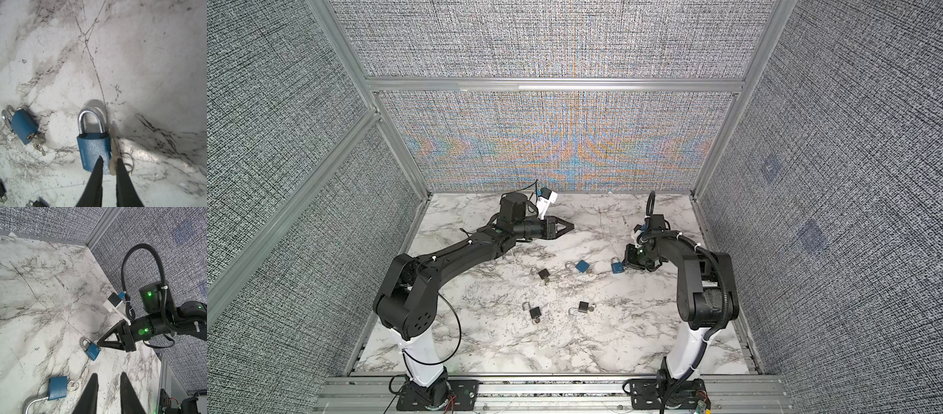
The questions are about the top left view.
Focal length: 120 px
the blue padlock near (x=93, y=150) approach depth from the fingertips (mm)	16
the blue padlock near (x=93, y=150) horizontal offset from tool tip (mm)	15 to the left
